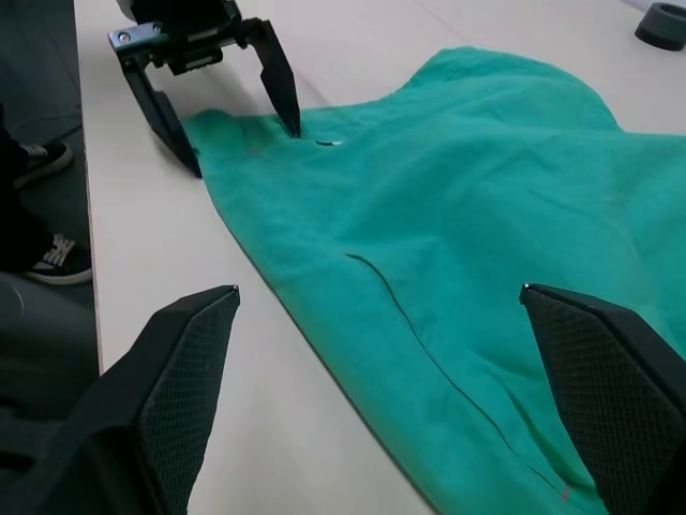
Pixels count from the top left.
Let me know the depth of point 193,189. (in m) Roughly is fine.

Around 0.26 m

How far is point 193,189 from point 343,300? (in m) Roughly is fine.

Around 0.13 m

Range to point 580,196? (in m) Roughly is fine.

Around 0.21 m

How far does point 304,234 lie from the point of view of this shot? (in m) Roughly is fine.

Around 0.22 m

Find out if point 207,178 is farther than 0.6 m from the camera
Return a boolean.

False

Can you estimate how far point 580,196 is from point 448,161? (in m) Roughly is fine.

Around 0.07 m

